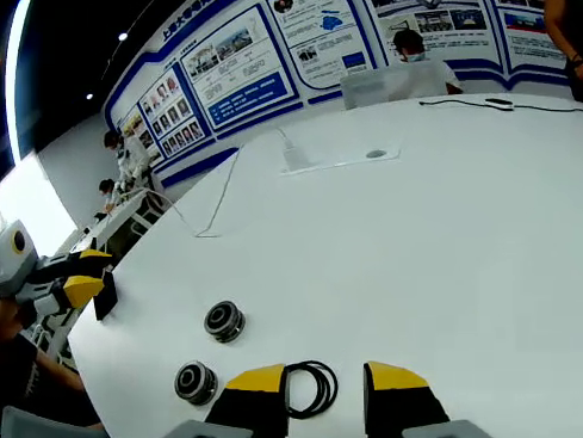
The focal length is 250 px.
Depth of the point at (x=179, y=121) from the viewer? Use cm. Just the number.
286.1
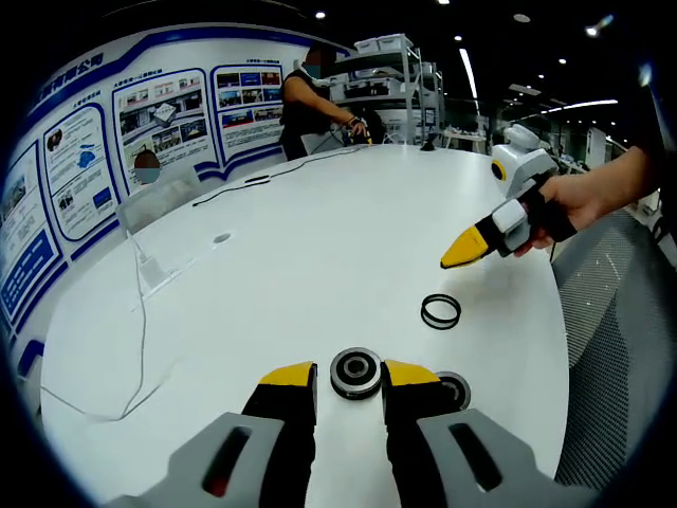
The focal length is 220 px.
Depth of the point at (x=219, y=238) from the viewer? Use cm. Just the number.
42.8
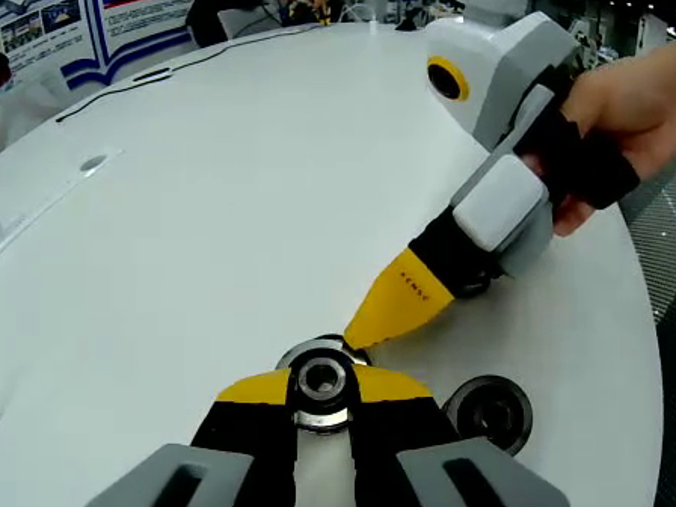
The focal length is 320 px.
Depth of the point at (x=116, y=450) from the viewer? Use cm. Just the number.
10.8
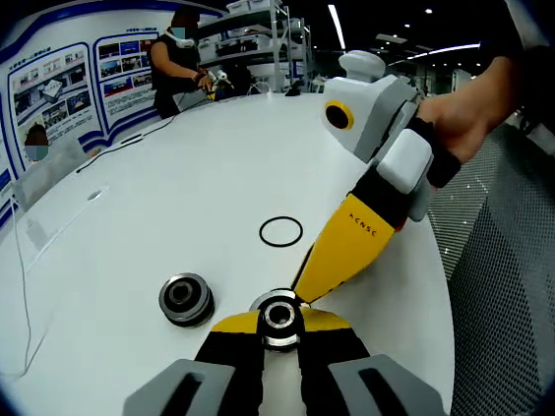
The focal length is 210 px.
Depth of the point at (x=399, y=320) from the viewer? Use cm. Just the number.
12.0
